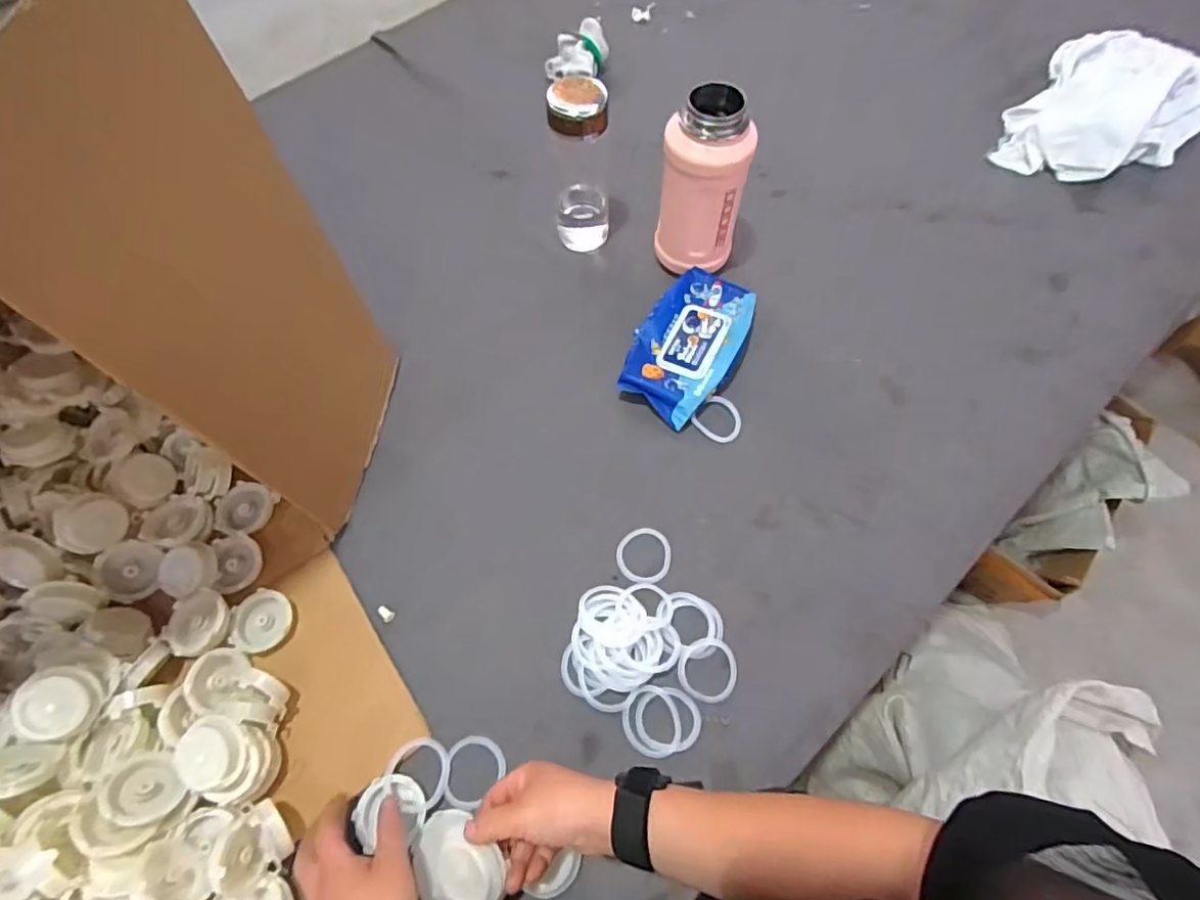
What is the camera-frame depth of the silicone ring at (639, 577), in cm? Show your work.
Edges: (643, 527), (643, 584)
True size across the line of sight ~ 5.9 cm
Size in the image = 584 - 527 = 57 px
Focal length ~ 590 px
Distance from the camera = focal length * true size / size in the image = 590 * 5.9 / 57 = 61.1 cm
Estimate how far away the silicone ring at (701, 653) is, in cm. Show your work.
Edges: (706, 637), (706, 704)
True size across the line of sight ~ 6.3 cm
Size in the image = 704 - 637 = 67 px
Distance from the camera = focal length * true size / size in the image = 590 * 6.3 / 67 = 55.5 cm
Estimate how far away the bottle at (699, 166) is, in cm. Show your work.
Edges: (716, 81), (698, 268)
True size across the line of sight ~ 22.0 cm
Size in the image = sqrt((716 - 698)**2 + (268 - 81)**2) = 188 px
Distance from the camera = focal length * true size / size in the image = 590 * 22.0 / 188 = 69.0 cm
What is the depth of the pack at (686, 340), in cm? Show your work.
Edges: (751, 291), (659, 418)
True size across the line of sight ~ 18.7 cm
Size in the image = sqrt((751 - 659)**2 + (418 - 291)**2) = 157 px
Distance from the camera = focal length * true size / size in the image = 590 * 18.7 / 157 = 70.3 cm
